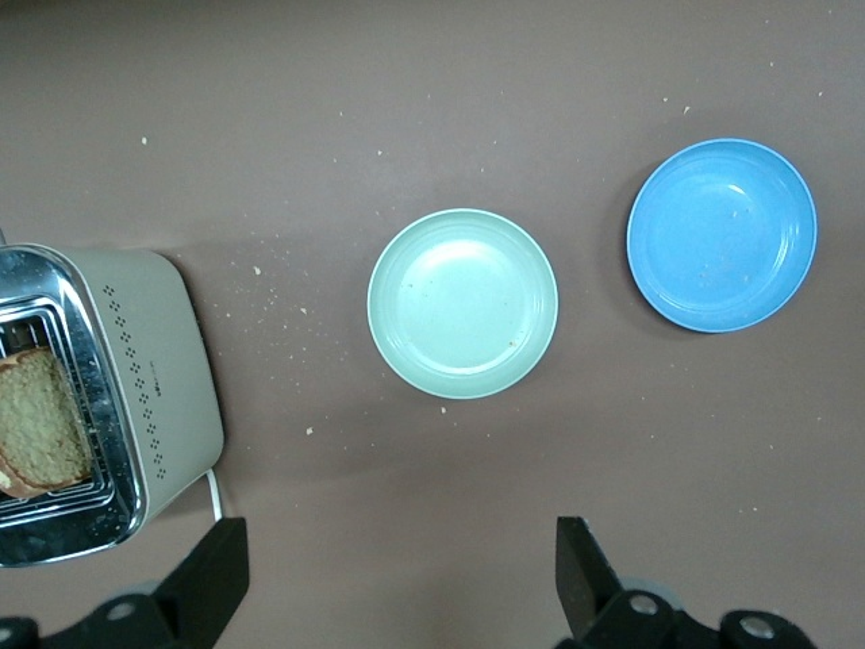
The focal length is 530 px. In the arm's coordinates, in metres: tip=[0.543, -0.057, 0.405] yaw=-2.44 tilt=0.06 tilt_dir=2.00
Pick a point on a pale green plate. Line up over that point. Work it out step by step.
Pale green plate: at (462, 304)
Spot straight below the gripper: (433, 333)
Offset right in the image: about 0.031 m
Offset up in the image: about 0.030 m
Image right, in the arm's axes = (cos(yaw), sin(yaw)) = (cos(-2.44), sin(-2.44)) = (-0.764, -0.645)
Image up, in the arm's axes = (-sin(yaw), cos(yaw)) = (0.645, -0.764)
Move = offset right * image right + offset up * image up = 0.031 * (-0.764, -0.645) + 0.030 * (0.645, -0.764) = (-0.004, -0.043) m
Goal = tip + move = (0.543, -0.057) + (-0.004, -0.043) = (0.539, -0.100) m
Length of the move = sqrt((-0.004)^2 + (-0.043)^2) = 0.043 m
Lined up before the move (within 0.02 m)? 0.043 >= 0.02, so no
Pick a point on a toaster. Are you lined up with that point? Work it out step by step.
Toaster: at (157, 394)
Spot straight below the gripper: (433, 333)
Offset right in the image: about -0.239 m
Offset up in the image: about -0.031 m
Image right, in the arm's axes = (cos(yaw), sin(yaw)) = (cos(-2.44), sin(-2.44)) = (-0.764, -0.645)
Image up, in the arm's axes = (-sin(yaw), cos(yaw)) = (0.645, -0.764)
Move = offset right * image right + offset up * image up = -0.239 * (-0.764, -0.645) + (-0.031) * (0.645, -0.764) = (0.163, 0.178) m
Goal = tip + move = (0.543, -0.057) + (0.163, 0.178) = (0.706, 0.121) m
Length of the move = sqrt(0.163^2 + 0.178^2) = 0.241 m
Lined up (within 0.02 m)? 0.241 >= 0.02, so no
